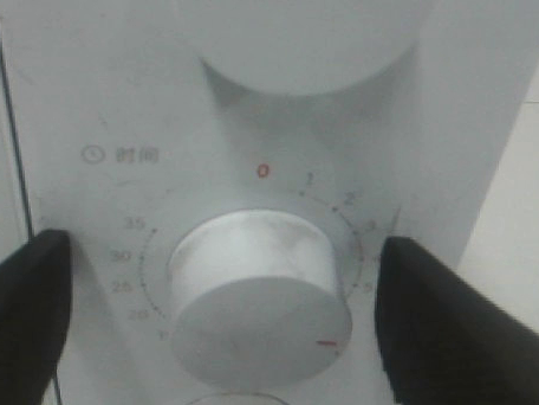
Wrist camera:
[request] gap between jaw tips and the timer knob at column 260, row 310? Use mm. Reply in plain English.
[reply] I'd put it at 10 mm.
